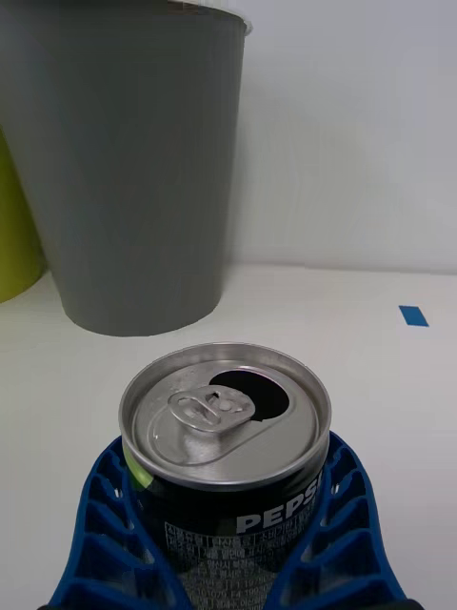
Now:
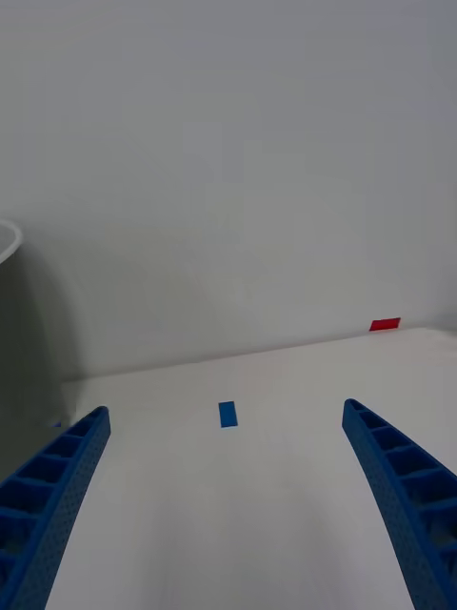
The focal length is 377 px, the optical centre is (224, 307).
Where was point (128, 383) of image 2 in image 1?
[284, 274]
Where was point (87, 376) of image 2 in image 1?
[237, 261]
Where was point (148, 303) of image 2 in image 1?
[331, 183]
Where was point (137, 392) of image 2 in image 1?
[296, 282]
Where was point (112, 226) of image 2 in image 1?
[324, 73]
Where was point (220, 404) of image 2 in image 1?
[401, 307]
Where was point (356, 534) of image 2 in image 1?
out of view
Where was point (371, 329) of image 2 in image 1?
out of view
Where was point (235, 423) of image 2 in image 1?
[425, 324]
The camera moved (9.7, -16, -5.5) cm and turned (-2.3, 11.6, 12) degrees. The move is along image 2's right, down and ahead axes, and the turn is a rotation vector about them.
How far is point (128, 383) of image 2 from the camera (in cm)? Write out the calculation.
Match in image 1: (284, 274)
Lens distortion: small
Corrected for the turn = (284, 274) rotated by (2.3, -11.6, -12) degrees = (198, 255)
Parallax in y = 255 - 383 = -128 px
Pixels from centre = 255 - 307 = -52 px
Depth = (focal length * move down - pixels from centre * move ahead) / parallax = (377 * (-16) - (-52) * (-5.5)) / (-128) = (-6032 - 286) / (-128) = -6318 / (-128) = 49.4 cm
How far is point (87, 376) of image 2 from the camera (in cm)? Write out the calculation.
Match in image 1: (237, 261)
Lens distortion: small
Corrected for the turn = (237, 261) rotated by (2.3, -11.6, -12) degrees = (149, 251)
Parallax in y = 251 - 376 = -125 px
Pixels from centre = 251 - 307 = -56 px
Depth = (focal length * move down - pixels from centre * move ahead) / parallax = (377 * (-16) - (-56) * (-5.5)) / (-125) = (-6032 - 308) / (-125) = -6340 / (-125) = 50.7 cm
